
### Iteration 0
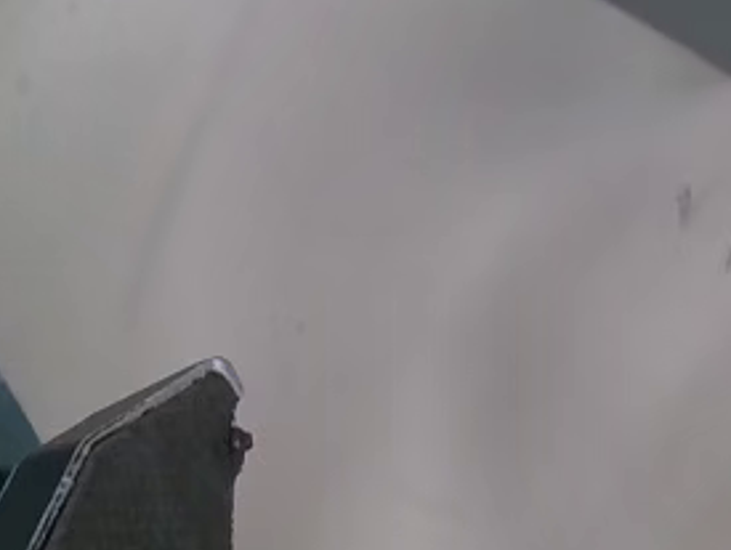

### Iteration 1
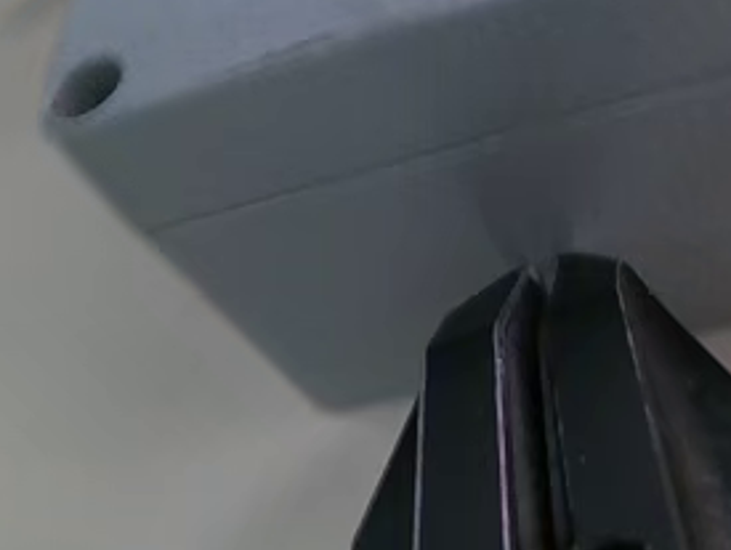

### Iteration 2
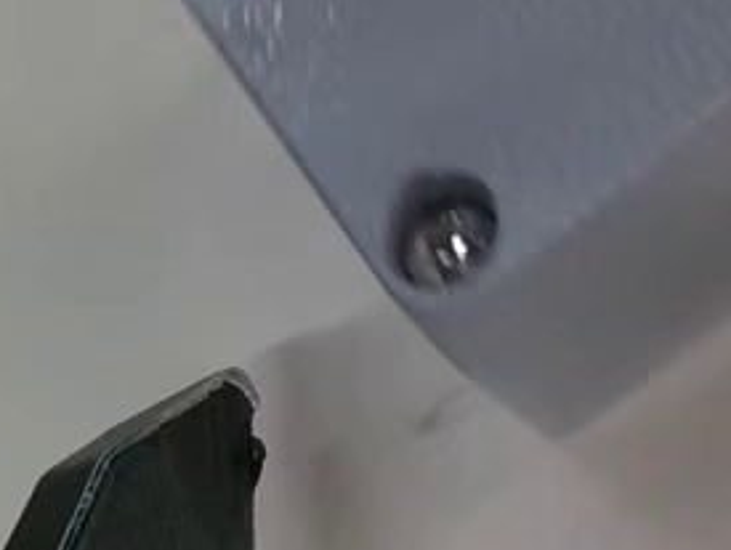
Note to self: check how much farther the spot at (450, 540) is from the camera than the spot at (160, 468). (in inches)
1.0 in
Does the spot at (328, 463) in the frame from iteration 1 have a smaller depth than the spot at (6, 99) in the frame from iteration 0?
yes
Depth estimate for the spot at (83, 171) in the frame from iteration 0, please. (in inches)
10.5 in
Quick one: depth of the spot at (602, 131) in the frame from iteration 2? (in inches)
2.6 in
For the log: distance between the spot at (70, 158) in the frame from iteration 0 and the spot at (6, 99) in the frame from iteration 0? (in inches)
1.6 in
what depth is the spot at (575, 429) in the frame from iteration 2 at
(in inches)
4.5 in
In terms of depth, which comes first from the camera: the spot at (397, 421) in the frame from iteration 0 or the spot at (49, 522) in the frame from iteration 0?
the spot at (49, 522) in the frame from iteration 0
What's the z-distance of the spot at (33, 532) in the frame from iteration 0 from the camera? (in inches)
2.9 in
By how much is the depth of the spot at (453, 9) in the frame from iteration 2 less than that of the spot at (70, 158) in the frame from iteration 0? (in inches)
7.9 in
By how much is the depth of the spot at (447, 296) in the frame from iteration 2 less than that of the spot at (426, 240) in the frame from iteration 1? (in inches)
1.2 in
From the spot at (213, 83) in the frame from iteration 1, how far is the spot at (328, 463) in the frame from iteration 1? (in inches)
2.1 in
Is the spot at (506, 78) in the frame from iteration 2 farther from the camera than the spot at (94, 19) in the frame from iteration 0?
no
